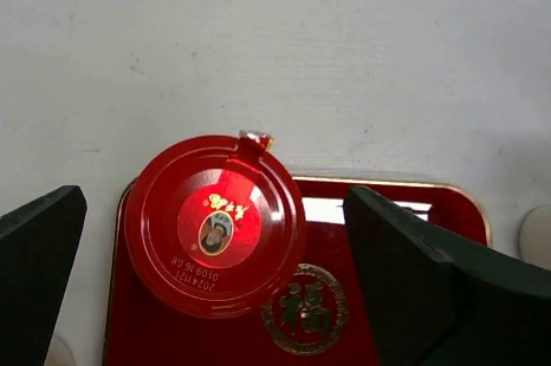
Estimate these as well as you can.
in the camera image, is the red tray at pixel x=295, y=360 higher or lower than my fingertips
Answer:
lower
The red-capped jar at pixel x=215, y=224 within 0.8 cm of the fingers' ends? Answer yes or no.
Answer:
no
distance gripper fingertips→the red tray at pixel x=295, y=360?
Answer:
roughly 18.3 cm
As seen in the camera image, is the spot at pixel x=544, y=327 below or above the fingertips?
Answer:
below
